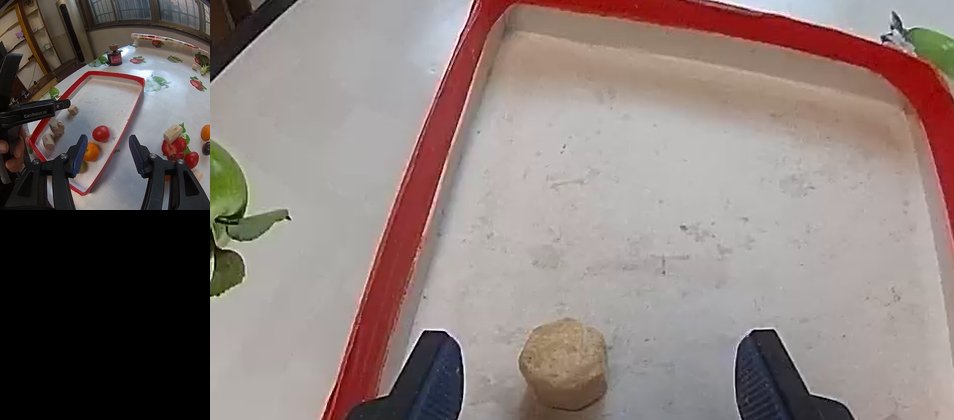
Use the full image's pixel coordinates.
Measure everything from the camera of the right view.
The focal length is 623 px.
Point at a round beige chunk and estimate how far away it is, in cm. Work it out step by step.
Position in the image: (564, 362)
Edges: (563, 317), (563, 411)
Apparent span = 411 - 317 = 94 px
True span ≈ 2.6 cm
Distance = focal length × true span / apparent span = 623 × 2.6 / 94 = 17.2 cm
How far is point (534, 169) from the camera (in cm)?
22.5
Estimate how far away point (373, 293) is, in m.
0.159
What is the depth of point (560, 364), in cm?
16.5
